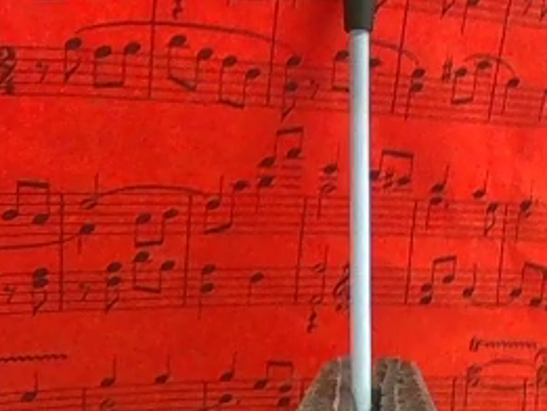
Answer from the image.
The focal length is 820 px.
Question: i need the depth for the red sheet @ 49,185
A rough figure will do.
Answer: 148 mm

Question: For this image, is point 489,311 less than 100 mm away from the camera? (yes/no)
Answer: no

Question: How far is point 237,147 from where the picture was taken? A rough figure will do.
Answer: 153 mm

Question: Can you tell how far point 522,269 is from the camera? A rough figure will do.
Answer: 167 mm

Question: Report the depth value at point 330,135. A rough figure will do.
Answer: 156 mm

